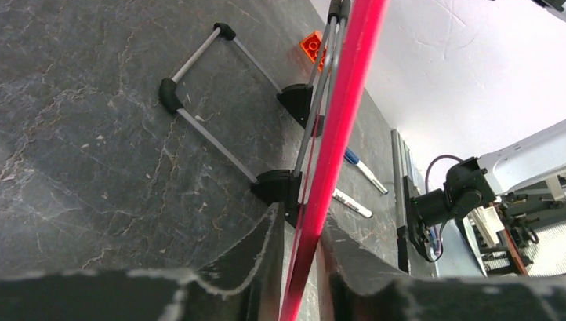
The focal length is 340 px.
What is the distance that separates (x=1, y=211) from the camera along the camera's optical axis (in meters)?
0.14

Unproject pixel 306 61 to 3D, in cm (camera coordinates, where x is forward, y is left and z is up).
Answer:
(53.6, -3.7, 15.6)

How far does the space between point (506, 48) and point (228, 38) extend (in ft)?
2.25

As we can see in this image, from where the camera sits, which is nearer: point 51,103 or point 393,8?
point 51,103

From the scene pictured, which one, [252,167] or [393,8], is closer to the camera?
[252,167]

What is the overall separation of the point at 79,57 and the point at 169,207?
102 mm

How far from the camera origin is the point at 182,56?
0.29m

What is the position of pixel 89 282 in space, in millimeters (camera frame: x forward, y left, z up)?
(36, 20, -12)

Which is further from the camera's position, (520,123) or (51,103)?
(520,123)

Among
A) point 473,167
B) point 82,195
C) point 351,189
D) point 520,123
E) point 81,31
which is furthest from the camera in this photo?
point 520,123

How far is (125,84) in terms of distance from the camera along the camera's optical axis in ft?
0.73

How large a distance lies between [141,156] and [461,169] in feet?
1.85

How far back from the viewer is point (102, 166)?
7.33 inches

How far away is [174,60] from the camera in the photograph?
0.901 ft

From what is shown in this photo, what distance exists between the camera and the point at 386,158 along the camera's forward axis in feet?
2.24

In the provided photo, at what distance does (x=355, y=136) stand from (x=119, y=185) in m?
0.44

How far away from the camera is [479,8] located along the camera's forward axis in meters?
0.70

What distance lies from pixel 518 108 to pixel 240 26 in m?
0.74

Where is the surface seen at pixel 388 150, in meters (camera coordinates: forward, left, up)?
(0.728, -0.230, 0.022)

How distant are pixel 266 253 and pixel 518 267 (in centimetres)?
408.2

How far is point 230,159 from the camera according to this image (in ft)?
0.90

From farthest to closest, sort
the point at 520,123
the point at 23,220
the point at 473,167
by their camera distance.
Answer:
1. the point at 520,123
2. the point at 473,167
3. the point at 23,220

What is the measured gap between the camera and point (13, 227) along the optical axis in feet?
0.47
